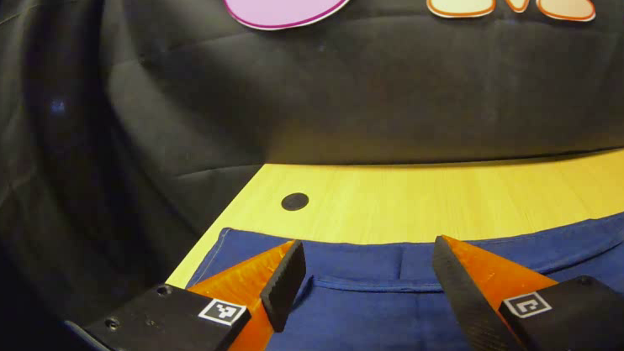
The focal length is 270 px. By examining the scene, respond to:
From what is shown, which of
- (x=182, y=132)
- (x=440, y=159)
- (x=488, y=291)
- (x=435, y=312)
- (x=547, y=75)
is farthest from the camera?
(x=182, y=132)

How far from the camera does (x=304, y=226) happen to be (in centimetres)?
46.0

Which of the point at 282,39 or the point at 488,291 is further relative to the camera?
the point at 282,39

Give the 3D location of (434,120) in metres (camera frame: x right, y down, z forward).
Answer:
(0.222, -0.110, 0.442)

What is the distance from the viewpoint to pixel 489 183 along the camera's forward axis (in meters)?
0.430

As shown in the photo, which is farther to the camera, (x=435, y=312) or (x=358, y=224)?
(x=358, y=224)

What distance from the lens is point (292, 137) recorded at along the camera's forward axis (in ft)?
1.843

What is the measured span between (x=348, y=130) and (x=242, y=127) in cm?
23.7

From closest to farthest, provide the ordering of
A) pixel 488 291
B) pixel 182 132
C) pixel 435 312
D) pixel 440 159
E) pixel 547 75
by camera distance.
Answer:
pixel 488 291
pixel 435 312
pixel 547 75
pixel 440 159
pixel 182 132

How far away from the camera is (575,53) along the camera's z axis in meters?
0.253

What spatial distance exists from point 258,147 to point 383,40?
37.8cm

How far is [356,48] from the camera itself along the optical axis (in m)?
0.384

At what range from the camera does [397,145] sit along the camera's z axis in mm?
509

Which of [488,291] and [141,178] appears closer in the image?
[488,291]

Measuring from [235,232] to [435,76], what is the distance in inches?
18.25

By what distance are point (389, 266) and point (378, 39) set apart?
385mm

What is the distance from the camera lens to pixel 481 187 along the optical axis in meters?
0.429

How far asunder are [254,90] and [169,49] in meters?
0.238

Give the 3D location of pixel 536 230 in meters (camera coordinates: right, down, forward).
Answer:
(0.335, 0.119, 0.306)

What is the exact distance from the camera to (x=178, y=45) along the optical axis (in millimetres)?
463

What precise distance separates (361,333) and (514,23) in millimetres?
543

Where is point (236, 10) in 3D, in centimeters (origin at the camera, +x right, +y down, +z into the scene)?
(-15.2, -31.8, 38.2)

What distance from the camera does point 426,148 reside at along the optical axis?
49.3 cm
